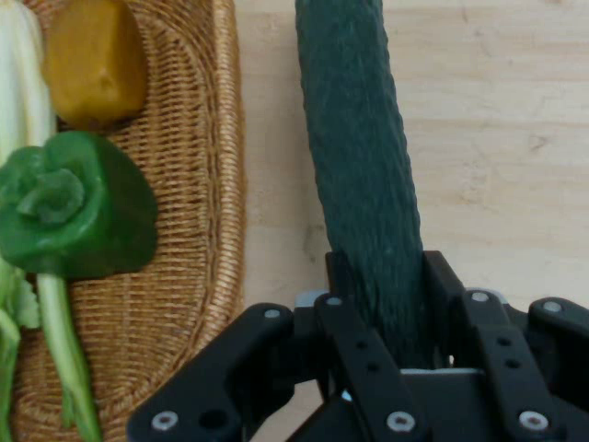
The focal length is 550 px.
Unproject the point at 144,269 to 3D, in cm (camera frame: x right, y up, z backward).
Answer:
(-9.2, -3.0, -33.8)

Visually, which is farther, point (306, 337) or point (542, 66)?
point (542, 66)

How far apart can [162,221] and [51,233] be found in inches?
3.18

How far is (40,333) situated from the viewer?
13.58 inches

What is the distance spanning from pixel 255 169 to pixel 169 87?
0.086 m

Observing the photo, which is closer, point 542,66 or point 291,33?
point 542,66

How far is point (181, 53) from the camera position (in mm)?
374

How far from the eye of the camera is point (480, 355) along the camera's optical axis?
11.6 centimetres

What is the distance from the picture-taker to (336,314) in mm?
138

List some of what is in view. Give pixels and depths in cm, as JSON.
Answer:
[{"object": "brownish potato", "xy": [93, 60], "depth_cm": 33.1}, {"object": "bok choy", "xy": [23, 92], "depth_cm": 36.6}, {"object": "wicker basket", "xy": [198, 212], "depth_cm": 33.7}, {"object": "wooden cutting board", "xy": [497, 138], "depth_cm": 30.3}, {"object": "long dark green cucumber", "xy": [359, 157], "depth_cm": 19.4}, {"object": "green bell pepper", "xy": [75, 207], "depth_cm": 27.0}]

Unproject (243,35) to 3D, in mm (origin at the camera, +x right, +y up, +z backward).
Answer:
(-34, 122, -368)

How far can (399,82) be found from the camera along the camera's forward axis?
32.8 cm

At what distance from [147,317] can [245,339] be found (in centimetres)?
21.4

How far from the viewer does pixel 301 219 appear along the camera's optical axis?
32.3 cm

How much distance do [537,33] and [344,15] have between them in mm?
156

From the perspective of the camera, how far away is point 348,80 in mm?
203

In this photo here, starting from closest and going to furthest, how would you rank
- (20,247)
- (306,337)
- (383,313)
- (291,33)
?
(306,337) < (383,313) < (20,247) < (291,33)

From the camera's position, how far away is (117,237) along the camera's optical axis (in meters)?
0.287
